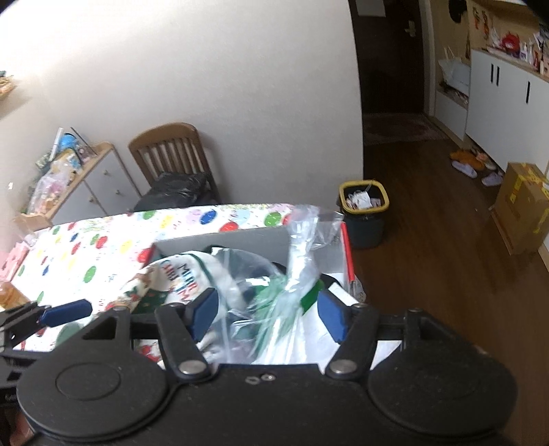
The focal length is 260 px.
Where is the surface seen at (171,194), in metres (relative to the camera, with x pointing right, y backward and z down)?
(-0.435, -1.059, -0.176)

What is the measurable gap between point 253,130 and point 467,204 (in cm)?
137.3

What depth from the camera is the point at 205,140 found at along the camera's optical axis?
1.112m

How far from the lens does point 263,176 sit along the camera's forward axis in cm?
123.6

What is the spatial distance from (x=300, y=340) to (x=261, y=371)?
14.4 cm

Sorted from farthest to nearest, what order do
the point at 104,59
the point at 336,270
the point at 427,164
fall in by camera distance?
the point at 427,164, the point at 104,59, the point at 336,270

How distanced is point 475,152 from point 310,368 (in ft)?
7.606

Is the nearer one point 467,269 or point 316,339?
point 316,339

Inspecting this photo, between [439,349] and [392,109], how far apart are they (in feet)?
9.218

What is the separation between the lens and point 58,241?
0.620 meters

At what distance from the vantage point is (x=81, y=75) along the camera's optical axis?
813mm

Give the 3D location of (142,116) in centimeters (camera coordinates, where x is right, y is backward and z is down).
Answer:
(-60.5, -101.2, -55.8)

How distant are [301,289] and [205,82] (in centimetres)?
101.8

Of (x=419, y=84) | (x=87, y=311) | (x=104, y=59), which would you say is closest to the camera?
(x=87, y=311)

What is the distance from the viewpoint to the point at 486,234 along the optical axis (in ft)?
3.542

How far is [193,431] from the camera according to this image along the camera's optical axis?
0.039 m

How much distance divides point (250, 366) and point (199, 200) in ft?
3.534

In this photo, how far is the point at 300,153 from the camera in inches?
44.75

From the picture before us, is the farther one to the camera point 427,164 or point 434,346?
point 427,164

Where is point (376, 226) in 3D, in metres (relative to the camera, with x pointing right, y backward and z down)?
(0.487, -1.105, -0.034)

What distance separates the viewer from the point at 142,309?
0.240 m

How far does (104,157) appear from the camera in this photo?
3.467 feet

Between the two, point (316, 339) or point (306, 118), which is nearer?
point (316, 339)
